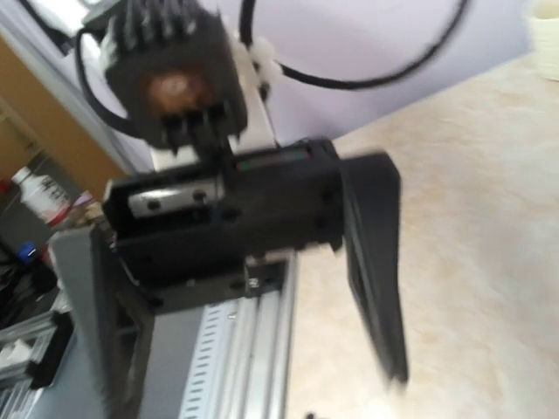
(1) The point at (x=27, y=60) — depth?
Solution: Approximately 649 mm
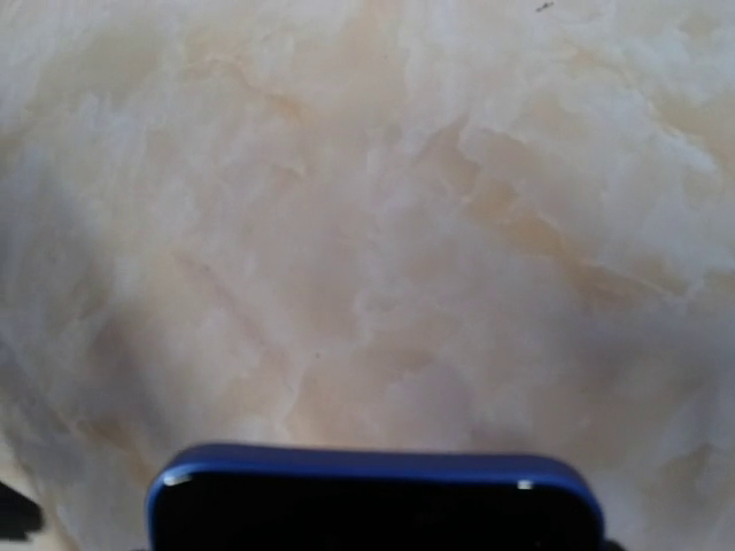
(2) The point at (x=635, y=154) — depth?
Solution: Approximately 146 mm
